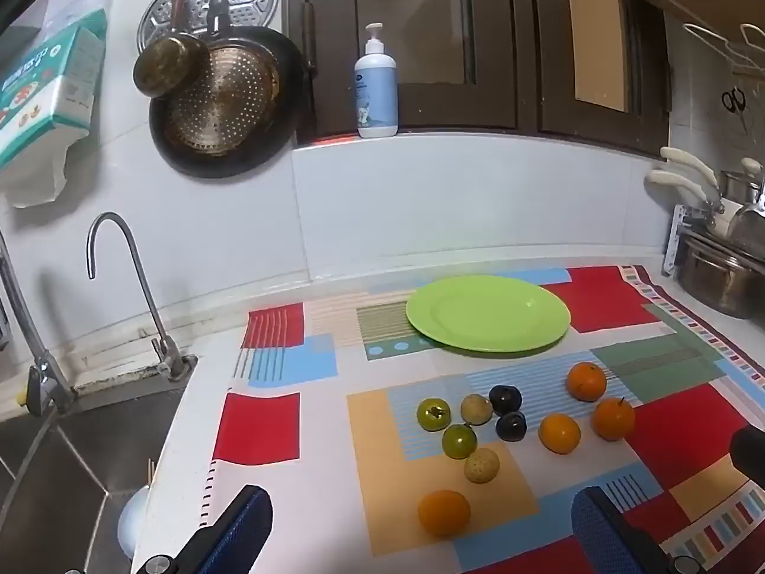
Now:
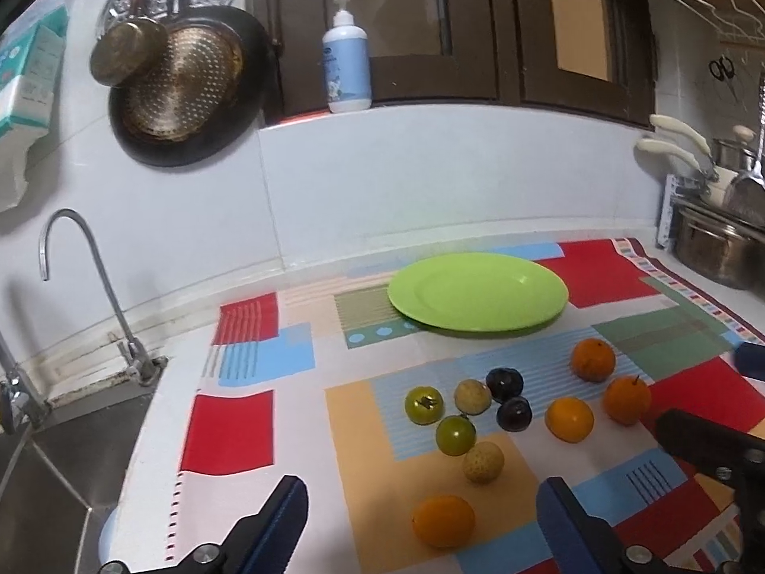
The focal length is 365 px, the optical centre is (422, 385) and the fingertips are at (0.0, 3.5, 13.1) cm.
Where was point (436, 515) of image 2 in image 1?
[438, 508]
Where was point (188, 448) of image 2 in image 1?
[220, 440]
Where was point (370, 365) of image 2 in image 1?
[387, 376]
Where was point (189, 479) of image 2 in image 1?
[222, 467]
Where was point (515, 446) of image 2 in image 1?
[510, 454]
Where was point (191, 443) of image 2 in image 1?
[223, 435]
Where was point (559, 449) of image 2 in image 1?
[548, 459]
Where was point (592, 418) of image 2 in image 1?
[579, 433]
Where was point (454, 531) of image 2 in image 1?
[452, 521]
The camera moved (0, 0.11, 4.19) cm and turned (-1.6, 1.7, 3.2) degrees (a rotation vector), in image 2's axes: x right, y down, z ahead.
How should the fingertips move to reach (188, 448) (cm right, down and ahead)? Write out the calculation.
In image 1: (220, 440)
Lens distortion: too large to triangulate
Depth ≈ 25.3 cm
Right of the camera ≈ -19.3 cm
Down from the camera ≈ 5.2 cm
From the fingertips = (right, down, depth) − fingertips = (-19.3, 5.2, 25.3) − (0.0, 3.5, 13.1) = (-19.3, 1.7, 12.2) cm
If I closed now, would that point be between the fingertips? no
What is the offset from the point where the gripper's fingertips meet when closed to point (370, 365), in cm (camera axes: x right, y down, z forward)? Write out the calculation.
In image 1: (387, 376)
Lens distortion: small
Without the rotation = (387, 376) rotated by (1.6, -1.7, -3.2) degrees = (375, 368)
Disparity in x = 375 − 370 = 5 px, too small to triangulate
Depth ≈ 34.5 cm
Right of the camera = (x − centre x) × depth / focal length = (370 − 422) × 34.5 / 365 = -4.9 cm
Down from the camera = (y − centre y) × depth / focal length = (365 − 385) × 34.5 / 365 = -1.9 cm
From the fingertips = (right, down, depth) − fingertips = (-4.9, -1.9, 34.5) − (0.0, 3.5, 13.1) = (-4.9, -5.4, 21.4) cm
If I closed now, would that point be between the fingertips? no
